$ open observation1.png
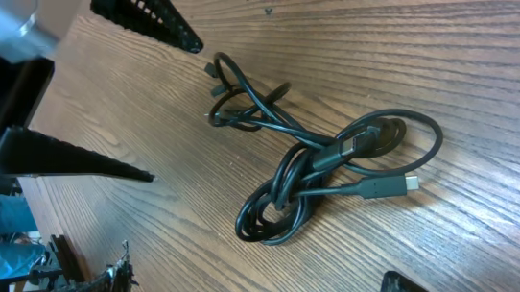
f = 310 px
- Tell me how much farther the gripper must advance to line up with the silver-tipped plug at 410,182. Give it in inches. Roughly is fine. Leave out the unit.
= 4
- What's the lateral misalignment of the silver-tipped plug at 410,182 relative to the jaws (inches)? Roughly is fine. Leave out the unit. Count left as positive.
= -4
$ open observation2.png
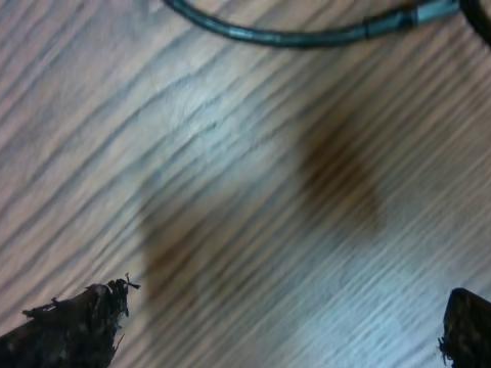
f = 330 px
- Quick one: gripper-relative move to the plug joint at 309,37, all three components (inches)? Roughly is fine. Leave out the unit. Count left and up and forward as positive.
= 0, 3, 2
